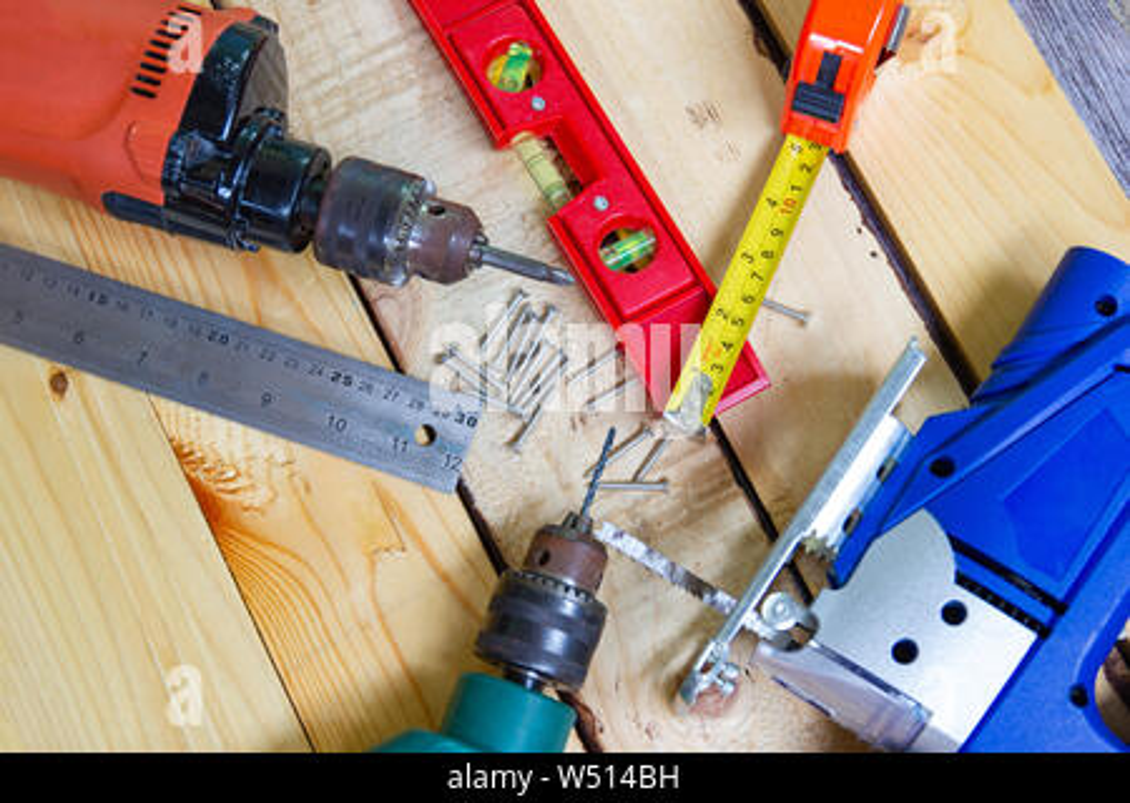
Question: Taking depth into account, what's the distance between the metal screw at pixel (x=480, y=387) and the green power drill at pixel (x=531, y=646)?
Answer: 11.8 cm.

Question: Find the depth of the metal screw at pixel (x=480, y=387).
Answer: 63.8 cm.

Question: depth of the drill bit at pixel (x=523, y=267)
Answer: 61.1 cm.

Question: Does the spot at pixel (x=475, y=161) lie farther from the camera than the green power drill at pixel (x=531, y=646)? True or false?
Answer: True.

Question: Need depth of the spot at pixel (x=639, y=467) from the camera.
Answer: 63.4 cm.

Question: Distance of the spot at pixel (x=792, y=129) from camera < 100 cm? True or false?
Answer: True.

